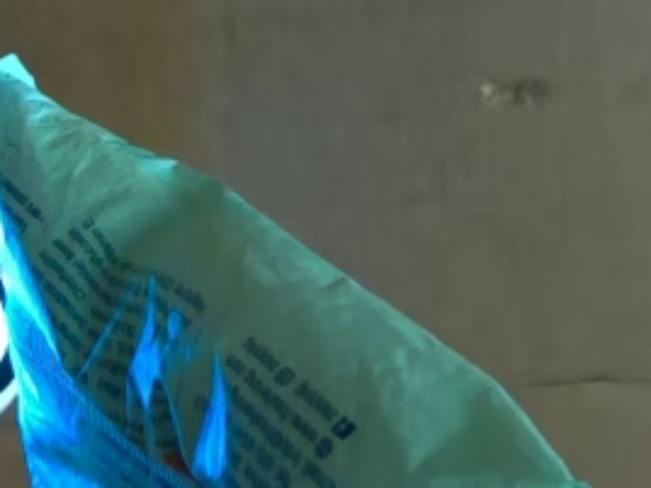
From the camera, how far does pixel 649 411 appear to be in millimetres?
259

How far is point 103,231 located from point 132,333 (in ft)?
0.049

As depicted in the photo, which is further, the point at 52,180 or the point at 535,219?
the point at 535,219

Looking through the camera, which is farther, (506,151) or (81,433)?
(506,151)

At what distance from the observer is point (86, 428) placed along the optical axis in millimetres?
100

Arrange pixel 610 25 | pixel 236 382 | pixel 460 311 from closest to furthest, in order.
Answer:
pixel 236 382
pixel 610 25
pixel 460 311

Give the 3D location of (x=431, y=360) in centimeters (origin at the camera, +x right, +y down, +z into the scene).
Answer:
(1.1, 1.3, 8.5)

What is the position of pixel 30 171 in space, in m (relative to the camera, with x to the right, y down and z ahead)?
(-0.041, -0.010, 0.110)

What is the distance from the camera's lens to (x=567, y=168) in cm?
24.1

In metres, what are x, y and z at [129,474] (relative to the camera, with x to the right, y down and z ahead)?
(-0.024, 0.029, 0.096)

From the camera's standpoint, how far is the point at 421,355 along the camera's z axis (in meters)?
0.085

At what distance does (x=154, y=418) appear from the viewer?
0.302ft

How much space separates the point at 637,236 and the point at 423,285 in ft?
0.220

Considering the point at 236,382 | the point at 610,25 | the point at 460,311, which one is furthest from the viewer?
the point at 460,311

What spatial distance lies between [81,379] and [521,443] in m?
0.055

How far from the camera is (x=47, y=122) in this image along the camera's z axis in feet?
0.377

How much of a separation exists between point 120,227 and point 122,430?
26 millimetres

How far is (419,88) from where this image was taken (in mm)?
239

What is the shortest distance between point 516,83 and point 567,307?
72 millimetres

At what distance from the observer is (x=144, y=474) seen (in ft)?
0.308

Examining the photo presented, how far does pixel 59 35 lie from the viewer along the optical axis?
24.2cm

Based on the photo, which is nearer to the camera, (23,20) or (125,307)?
(125,307)

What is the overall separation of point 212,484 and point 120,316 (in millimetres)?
25
